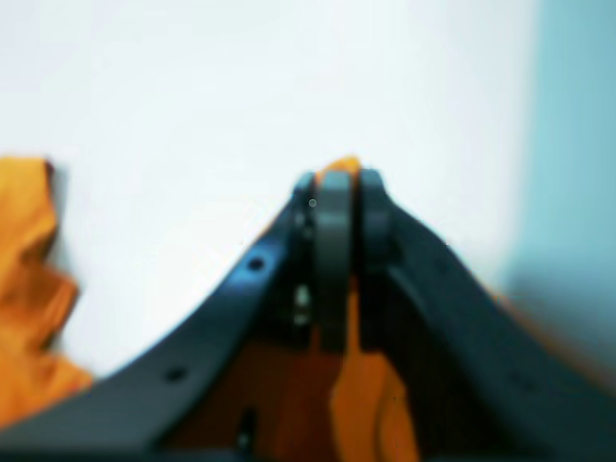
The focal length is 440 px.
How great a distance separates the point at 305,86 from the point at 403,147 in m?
0.07

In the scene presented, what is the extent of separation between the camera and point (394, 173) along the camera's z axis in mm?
207

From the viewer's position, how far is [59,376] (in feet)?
0.76

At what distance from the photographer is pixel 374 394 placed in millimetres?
164

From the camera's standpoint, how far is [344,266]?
9.2cm

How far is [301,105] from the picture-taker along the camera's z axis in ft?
0.79

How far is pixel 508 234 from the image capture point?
17.9 cm

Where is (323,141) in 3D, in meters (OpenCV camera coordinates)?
(0.009, -0.047, 0.228)

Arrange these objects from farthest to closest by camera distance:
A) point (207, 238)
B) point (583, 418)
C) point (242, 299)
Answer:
point (207, 238)
point (242, 299)
point (583, 418)

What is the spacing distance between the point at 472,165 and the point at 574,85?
0.06m

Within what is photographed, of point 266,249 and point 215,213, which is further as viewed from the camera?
point 215,213

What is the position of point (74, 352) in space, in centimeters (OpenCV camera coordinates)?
(-12.0, 6.3, 23.7)

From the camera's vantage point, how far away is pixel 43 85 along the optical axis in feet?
1.09

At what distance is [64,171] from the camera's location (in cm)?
29.1

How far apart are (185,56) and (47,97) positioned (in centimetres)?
11.4

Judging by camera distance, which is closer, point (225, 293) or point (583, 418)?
point (583, 418)

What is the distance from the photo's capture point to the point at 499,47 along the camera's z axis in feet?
0.69

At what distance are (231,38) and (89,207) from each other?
13.5 centimetres

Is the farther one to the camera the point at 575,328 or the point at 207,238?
the point at 207,238

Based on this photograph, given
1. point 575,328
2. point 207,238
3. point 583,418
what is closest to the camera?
point 583,418

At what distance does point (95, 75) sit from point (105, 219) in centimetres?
11.8

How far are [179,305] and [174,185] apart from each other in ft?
0.23

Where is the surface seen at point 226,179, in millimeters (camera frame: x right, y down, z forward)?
(-44, -28, 242)
